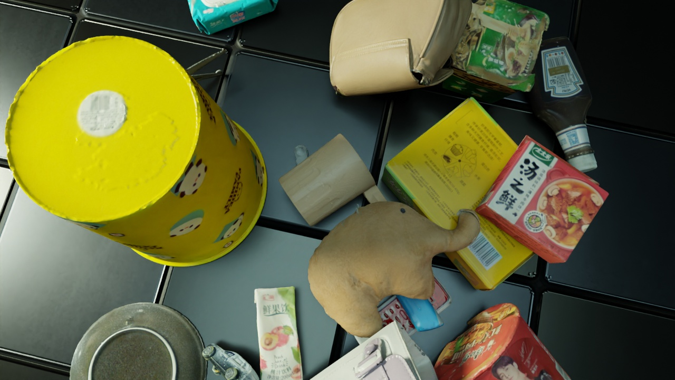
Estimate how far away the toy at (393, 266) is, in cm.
59.8
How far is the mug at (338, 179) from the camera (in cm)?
65.1
